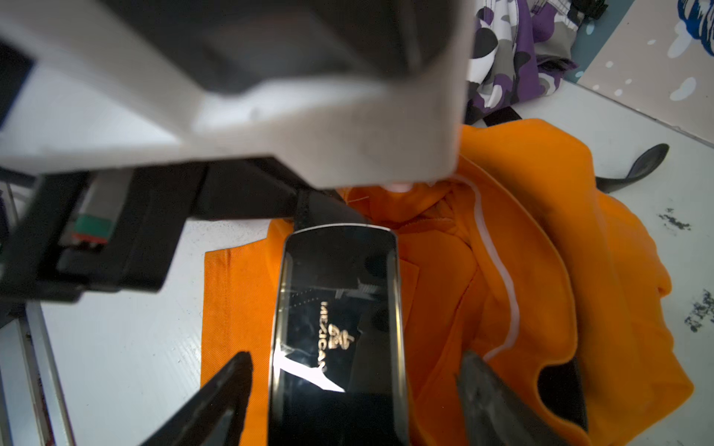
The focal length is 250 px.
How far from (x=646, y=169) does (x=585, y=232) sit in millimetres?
225

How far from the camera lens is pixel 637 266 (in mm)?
181

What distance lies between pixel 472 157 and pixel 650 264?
147 millimetres

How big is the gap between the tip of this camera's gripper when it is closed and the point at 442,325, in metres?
0.13

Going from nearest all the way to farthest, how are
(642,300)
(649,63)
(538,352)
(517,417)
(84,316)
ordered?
1. (517,417)
2. (538,352)
3. (642,300)
4. (84,316)
5. (649,63)

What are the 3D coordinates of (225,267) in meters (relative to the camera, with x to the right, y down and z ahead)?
(-0.143, 0.048, 0.276)

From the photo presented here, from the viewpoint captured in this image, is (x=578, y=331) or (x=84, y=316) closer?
(x=578, y=331)

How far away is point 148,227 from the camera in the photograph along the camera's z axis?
0.223 feet

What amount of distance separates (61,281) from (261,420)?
108mm

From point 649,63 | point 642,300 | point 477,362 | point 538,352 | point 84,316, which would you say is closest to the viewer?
point 477,362

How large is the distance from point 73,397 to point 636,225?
0.52 metres

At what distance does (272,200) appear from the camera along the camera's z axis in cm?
9.8

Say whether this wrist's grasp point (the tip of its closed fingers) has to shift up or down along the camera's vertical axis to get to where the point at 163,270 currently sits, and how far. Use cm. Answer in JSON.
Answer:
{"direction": "up", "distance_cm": 3.7}

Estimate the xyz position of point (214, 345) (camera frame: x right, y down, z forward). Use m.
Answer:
(-0.135, 0.112, 0.241)

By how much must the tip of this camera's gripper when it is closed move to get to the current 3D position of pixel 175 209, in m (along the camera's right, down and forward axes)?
(-0.053, -0.054, -0.023)

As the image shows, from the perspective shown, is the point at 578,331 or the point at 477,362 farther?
the point at 578,331

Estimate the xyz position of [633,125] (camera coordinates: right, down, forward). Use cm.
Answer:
(38.5, -12.3, 34.5)

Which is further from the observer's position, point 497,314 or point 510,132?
point 510,132

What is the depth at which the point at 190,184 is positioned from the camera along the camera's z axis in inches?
2.93

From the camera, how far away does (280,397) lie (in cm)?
7.5

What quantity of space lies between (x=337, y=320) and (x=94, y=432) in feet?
0.99

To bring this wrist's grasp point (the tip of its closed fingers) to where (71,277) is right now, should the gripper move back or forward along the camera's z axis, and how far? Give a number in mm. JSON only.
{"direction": "back", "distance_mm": 37}

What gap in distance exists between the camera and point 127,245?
6.5 cm

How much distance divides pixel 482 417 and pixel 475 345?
14.3 centimetres

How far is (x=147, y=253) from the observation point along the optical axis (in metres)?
0.07

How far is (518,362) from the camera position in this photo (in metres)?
0.15

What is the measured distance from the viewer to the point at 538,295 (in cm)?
15.8
